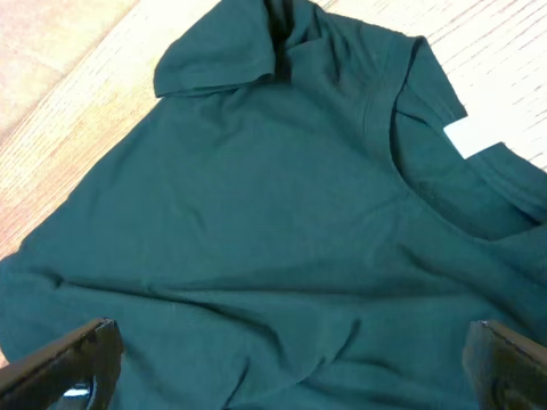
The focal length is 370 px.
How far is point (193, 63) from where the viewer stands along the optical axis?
0.36 meters

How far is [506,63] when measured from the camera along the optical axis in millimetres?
271

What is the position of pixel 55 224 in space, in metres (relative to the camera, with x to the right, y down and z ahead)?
(-0.262, 0.024, 0.457)

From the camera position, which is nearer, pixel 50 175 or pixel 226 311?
pixel 226 311

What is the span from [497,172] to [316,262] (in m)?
0.16

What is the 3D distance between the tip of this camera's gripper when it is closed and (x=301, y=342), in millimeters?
237

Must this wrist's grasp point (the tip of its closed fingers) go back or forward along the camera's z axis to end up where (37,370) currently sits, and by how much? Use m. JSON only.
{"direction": "back", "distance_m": 0.027}

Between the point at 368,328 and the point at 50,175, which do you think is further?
the point at 50,175

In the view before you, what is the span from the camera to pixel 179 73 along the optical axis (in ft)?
1.22

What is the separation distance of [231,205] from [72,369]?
28.3 centimetres

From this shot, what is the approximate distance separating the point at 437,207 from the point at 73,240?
15.57 inches

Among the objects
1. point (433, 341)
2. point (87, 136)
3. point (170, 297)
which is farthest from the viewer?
point (87, 136)

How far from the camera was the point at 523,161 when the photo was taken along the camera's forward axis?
257mm

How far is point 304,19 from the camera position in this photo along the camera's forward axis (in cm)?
33.5

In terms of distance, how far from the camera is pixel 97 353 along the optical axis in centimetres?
8.7

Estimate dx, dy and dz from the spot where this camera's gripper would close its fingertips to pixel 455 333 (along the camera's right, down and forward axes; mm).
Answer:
(130, 60, 171)

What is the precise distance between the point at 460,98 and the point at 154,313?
13.65 inches

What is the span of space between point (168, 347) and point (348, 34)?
13.49 inches

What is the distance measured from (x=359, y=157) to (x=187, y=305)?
0.714 feet

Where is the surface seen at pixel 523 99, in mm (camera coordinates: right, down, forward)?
(187, -79, 264)

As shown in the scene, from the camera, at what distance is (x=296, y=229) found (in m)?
0.33

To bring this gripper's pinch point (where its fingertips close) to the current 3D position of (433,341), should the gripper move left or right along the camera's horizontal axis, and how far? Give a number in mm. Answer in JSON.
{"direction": "right", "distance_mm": 116}

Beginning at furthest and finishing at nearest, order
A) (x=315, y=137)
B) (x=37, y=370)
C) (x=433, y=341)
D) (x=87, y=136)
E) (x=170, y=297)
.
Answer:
(x=87, y=136) → (x=170, y=297) → (x=315, y=137) → (x=433, y=341) → (x=37, y=370)

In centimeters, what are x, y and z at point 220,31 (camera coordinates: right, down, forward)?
(-4.9, -16.2, 34.6)

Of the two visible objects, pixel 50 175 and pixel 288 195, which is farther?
pixel 50 175

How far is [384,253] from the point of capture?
29.4cm

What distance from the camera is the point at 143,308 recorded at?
1.276 ft
